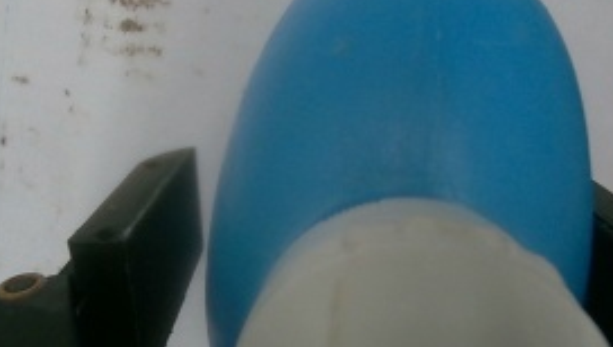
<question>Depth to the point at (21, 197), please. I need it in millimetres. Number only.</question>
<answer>240</answer>
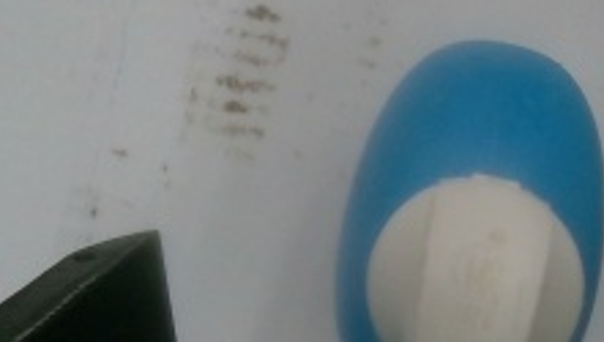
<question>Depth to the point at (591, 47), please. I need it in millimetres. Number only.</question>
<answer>259</answer>
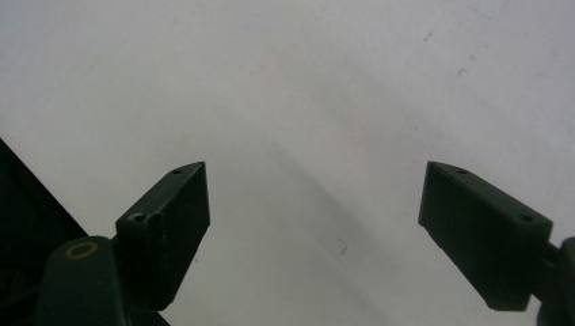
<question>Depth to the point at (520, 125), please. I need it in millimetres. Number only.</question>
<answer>156</answer>
